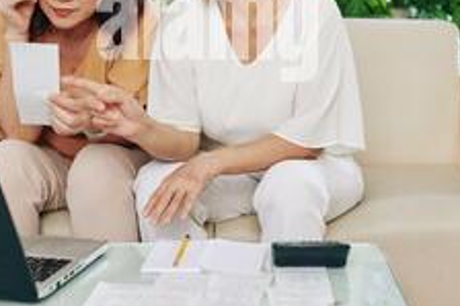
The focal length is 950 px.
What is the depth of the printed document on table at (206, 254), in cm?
126.7
